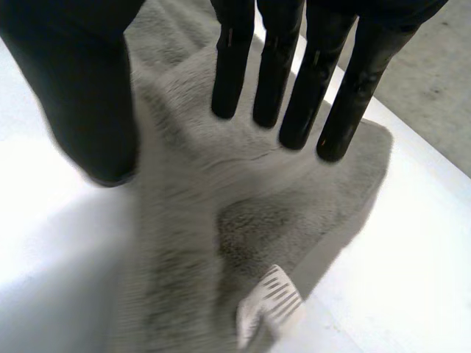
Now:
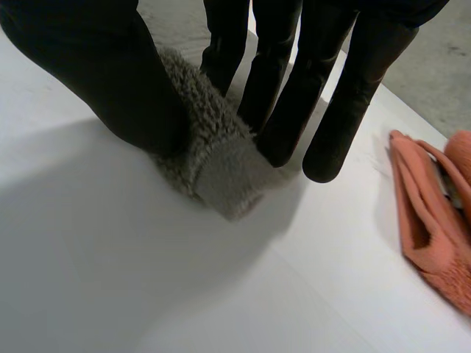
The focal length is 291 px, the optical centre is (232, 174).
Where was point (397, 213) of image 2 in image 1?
out of view
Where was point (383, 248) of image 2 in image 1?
out of view
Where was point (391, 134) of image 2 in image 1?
out of view
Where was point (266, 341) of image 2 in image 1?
out of view
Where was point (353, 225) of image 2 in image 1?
out of view
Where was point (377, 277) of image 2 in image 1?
out of view
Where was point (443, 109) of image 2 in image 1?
out of view
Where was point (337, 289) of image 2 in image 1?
out of view
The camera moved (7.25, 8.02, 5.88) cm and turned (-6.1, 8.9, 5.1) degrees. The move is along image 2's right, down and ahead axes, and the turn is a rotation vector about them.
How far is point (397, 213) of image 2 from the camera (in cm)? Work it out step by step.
Same point in image 1: out of view, so can't triangulate
Estimated depth ≈ 20.5 cm
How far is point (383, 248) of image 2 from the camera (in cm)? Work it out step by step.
Same point in image 1: out of view, so can't triangulate
Estimated depth ≈ 16.7 cm
